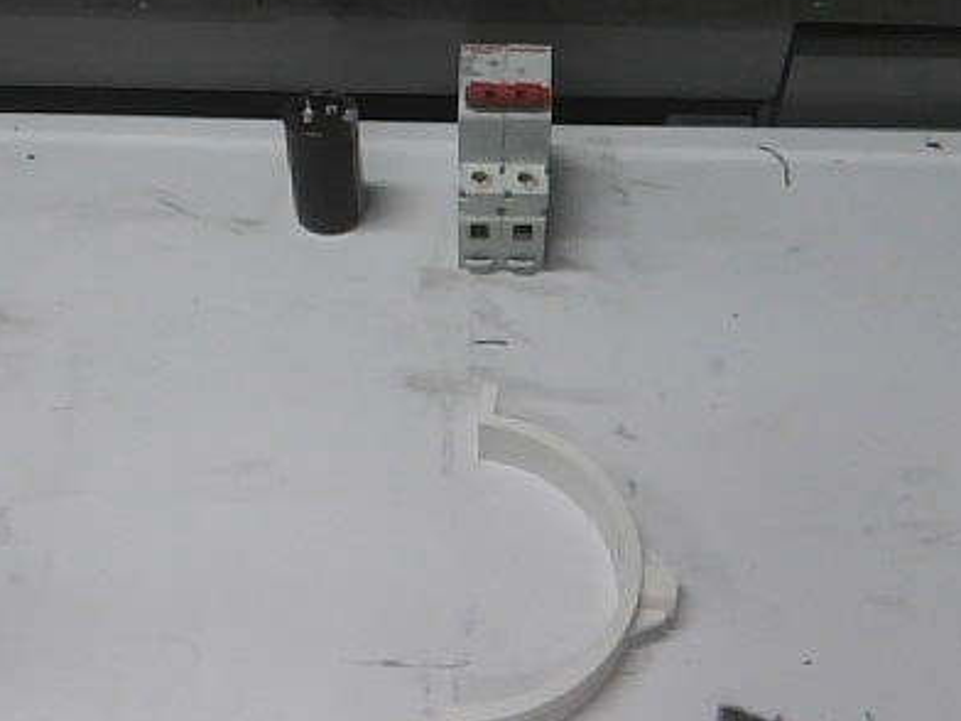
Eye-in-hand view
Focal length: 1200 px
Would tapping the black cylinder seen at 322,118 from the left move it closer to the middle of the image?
yes

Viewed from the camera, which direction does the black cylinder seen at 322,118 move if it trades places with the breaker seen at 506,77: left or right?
right

